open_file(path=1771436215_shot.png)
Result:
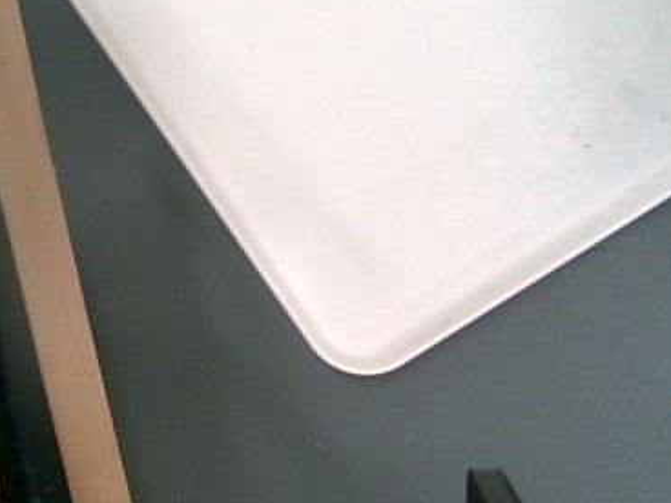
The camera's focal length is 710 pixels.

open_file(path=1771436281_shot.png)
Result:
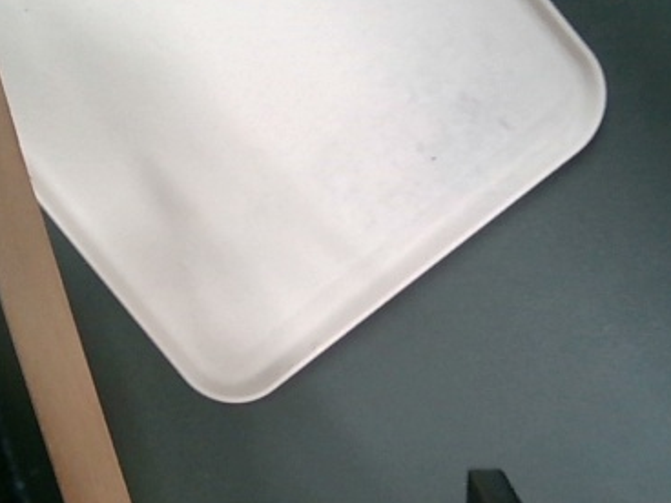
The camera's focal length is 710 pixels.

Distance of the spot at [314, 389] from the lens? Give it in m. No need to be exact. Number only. 0.39
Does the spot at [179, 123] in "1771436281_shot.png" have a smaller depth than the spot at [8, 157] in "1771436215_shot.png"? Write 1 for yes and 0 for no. 0
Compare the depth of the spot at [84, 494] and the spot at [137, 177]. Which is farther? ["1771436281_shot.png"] spot at [137, 177]
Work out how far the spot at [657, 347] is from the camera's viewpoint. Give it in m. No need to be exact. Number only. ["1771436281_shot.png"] 0.37
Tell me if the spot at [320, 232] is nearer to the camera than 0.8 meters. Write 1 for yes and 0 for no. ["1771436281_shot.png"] 1
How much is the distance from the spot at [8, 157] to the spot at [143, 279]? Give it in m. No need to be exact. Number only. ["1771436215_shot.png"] 0.19
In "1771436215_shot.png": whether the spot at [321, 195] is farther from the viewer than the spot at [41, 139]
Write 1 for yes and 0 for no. 1
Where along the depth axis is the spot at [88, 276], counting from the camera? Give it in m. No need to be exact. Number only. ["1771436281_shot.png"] 0.39
